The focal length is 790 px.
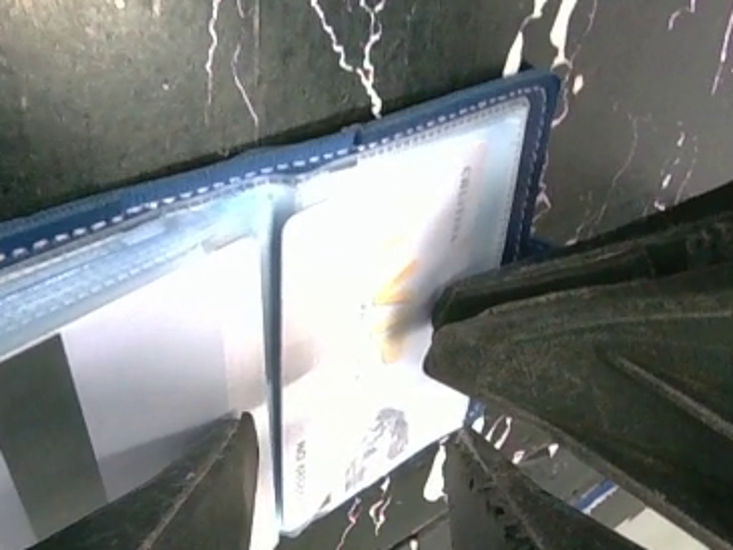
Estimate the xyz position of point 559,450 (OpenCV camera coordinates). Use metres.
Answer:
(0.076, 0.069, 0.305)

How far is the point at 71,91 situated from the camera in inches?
4.22

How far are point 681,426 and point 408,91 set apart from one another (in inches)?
3.32

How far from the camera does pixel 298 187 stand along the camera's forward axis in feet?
0.448

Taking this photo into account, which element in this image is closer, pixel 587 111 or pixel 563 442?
pixel 563 442

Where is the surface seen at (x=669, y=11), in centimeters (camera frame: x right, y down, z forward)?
(7.4, -6.4, 19.6)

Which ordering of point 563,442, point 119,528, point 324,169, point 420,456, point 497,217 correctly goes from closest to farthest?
1. point 119,528
2. point 324,169
3. point 563,442
4. point 497,217
5. point 420,456

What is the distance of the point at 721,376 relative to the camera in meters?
0.147

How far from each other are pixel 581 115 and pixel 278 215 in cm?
9.2

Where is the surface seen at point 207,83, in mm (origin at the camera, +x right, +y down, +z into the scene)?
(-24, -29, 120)

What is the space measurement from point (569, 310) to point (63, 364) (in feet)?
0.295

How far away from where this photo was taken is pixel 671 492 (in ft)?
0.511

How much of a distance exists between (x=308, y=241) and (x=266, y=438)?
0.045 meters

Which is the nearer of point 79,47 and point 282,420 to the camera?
point 79,47

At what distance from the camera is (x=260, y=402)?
154 mm

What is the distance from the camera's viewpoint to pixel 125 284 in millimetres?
118

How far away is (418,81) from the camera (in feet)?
0.493

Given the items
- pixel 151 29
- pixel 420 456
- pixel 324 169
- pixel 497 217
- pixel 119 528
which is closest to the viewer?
pixel 119 528

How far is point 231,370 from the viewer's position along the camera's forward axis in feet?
0.468

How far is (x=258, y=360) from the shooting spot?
0.482ft

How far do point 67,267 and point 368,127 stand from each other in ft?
0.193

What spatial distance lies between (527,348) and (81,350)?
83mm
